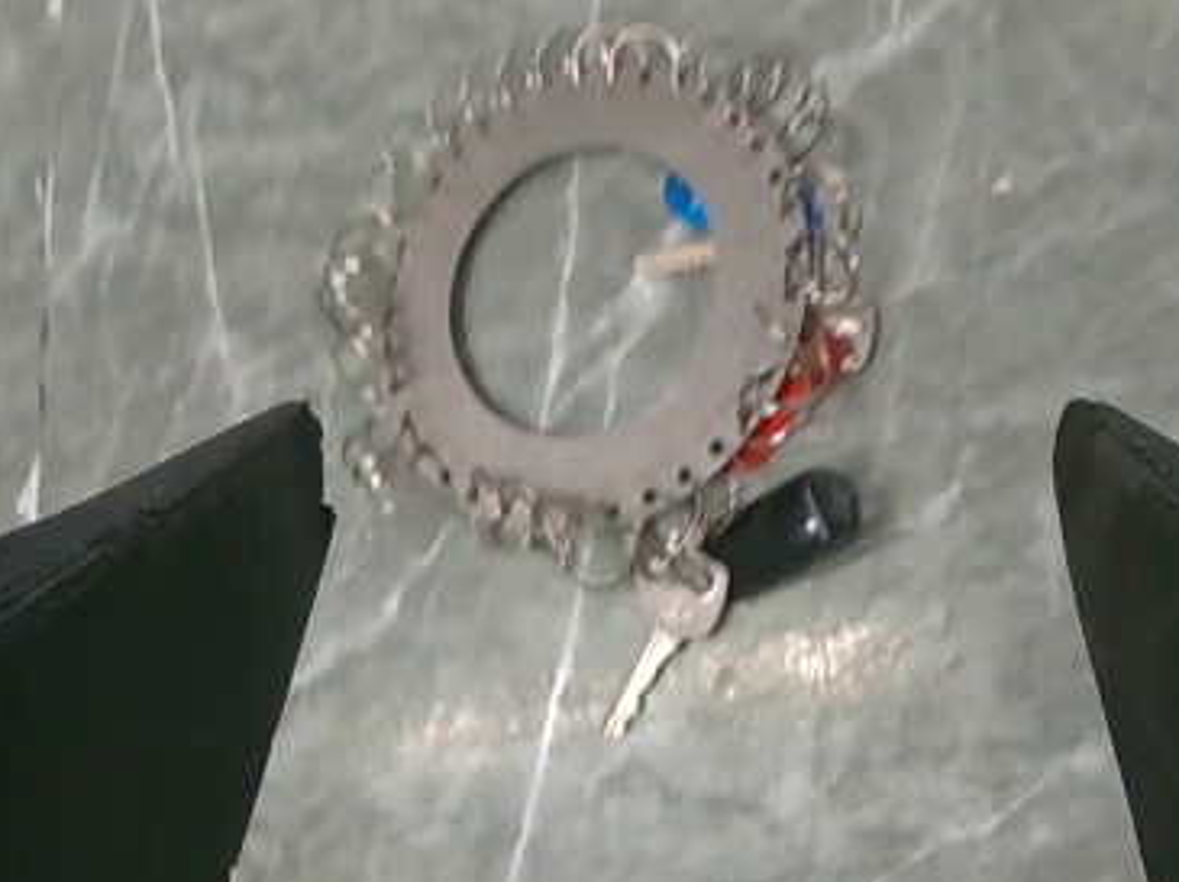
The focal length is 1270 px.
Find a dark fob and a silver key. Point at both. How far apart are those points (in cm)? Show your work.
Dark fob: at (796, 525), depth ≈ 31.4 cm
Silver key: at (683, 612), depth ≈ 33.0 cm
Offset across the image ≈ 3.9 cm
Depth offset = 33.0 − 31.4 = 1.6 cm
Straight-line distance = √(offset across the image² + depth offset²) = √(3.9² + 1.6²) = 4.2 cm
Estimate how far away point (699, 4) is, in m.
0.383
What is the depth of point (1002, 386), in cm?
31.8
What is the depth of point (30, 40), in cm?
49.2
